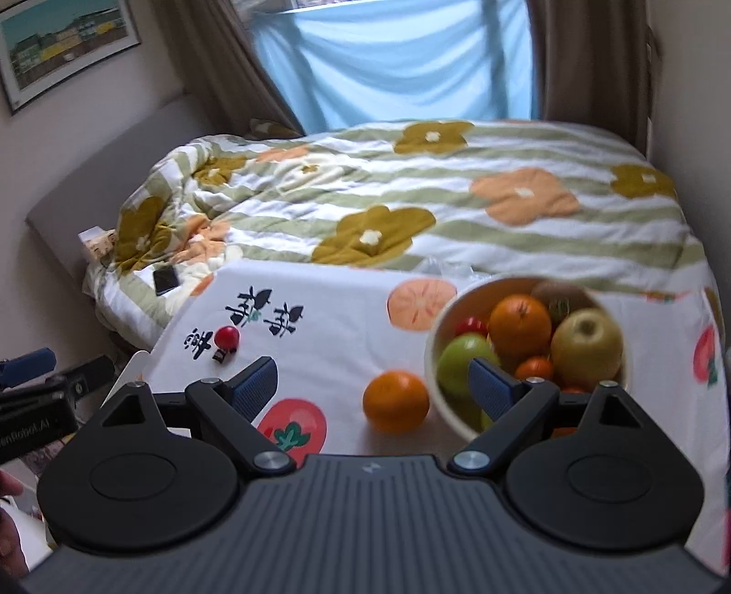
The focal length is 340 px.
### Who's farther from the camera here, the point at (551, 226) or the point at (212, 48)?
the point at (212, 48)

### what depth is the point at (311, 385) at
341 millimeters

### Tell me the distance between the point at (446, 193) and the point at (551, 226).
288 millimeters

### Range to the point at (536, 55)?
1026 millimeters

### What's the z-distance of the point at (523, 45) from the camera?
1084 millimeters

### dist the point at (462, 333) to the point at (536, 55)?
1334 millimeters

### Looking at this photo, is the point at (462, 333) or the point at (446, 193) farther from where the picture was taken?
the point at (446, 193)

